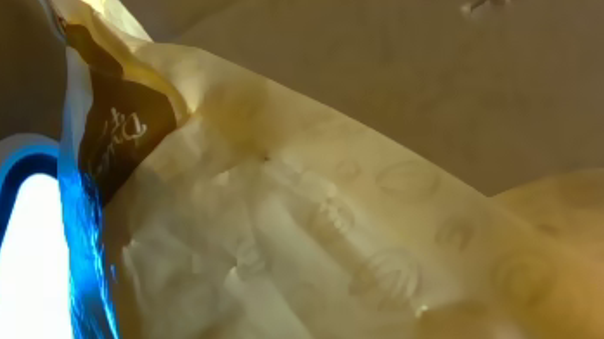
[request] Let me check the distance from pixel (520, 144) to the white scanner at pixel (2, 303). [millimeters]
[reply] 202 mm.
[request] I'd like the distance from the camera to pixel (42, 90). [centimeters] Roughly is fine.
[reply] 23 cm.
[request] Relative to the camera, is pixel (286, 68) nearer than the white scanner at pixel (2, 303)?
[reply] Nope.
